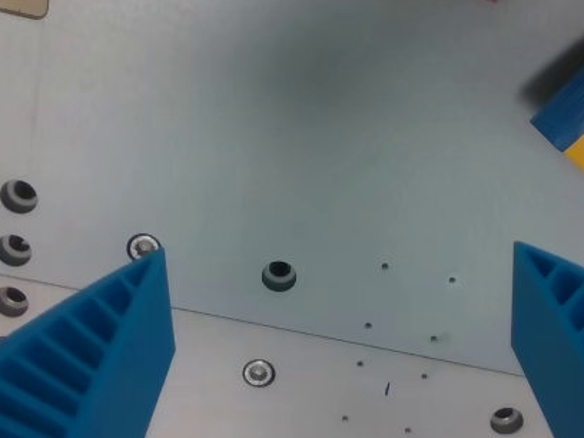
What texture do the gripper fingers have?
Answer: The gripper fingers have ridges running along them.
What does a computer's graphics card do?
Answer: It processes and renders images for display on a screen.
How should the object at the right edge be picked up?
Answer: Move right first, then grip its sides.
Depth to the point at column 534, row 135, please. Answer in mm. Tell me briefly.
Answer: Maybe 419 mm.
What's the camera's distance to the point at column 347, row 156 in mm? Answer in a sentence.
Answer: Its depth is about 427 mm.
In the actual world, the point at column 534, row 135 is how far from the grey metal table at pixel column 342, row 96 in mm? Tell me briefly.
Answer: Close to 96 mm.
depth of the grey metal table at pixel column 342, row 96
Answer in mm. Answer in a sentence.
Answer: I'd estimate 415 mm.
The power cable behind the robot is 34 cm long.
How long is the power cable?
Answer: 34 cm
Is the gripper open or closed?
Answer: Open
